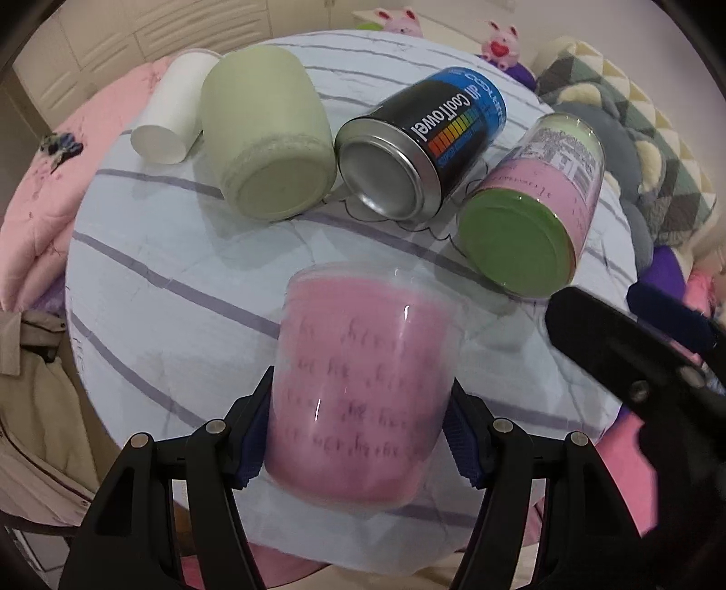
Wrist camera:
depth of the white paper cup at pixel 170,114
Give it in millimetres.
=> around 130 mm
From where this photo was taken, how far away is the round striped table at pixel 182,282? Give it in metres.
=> around 0.136 m
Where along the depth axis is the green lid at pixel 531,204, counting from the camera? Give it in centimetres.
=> around 9.1 cm
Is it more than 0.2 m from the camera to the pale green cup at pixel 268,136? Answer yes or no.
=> no
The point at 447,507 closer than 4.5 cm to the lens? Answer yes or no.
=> no
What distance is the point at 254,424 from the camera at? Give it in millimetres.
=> around 77 mm
